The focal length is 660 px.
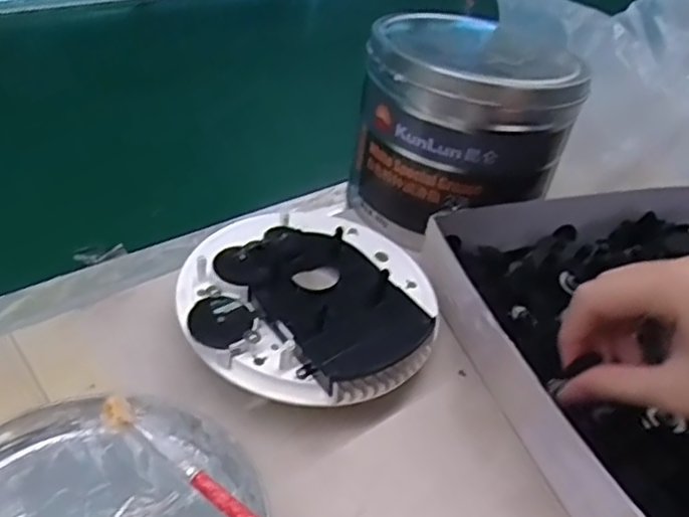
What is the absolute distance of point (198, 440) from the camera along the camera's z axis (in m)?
0.268

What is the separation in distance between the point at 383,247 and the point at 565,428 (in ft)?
0.453

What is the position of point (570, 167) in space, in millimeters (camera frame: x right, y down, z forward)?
(155, -62, 452)

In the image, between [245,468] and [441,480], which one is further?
[441,480]

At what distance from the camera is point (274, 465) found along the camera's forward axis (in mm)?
268

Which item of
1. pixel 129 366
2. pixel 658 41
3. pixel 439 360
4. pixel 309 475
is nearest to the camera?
pixel 309 475

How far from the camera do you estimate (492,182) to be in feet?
1.214

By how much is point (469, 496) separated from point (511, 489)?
0.020 m

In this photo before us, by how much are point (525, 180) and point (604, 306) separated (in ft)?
0.423

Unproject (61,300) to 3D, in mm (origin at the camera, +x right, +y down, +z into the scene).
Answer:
(-145, 21, 339)

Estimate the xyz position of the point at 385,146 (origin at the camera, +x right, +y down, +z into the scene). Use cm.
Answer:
(2.3, -6.5, 38.1)

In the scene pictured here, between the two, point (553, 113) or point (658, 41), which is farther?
point (658, 41)

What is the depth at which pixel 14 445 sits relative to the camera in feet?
0.871

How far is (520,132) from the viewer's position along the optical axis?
0.350m

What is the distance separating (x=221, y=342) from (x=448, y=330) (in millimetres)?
126

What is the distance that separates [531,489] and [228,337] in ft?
0.481

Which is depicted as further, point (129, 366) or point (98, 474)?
point (129, 366)

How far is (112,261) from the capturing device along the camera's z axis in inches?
14.35

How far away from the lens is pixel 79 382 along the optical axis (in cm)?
29.4

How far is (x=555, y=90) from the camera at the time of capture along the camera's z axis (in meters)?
0.345

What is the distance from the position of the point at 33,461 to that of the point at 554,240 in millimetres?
296

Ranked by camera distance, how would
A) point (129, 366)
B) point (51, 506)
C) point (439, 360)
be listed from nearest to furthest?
1. point (51, 506)
2. point (129, 366)
3. point (439, 360)

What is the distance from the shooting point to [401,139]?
0.368m
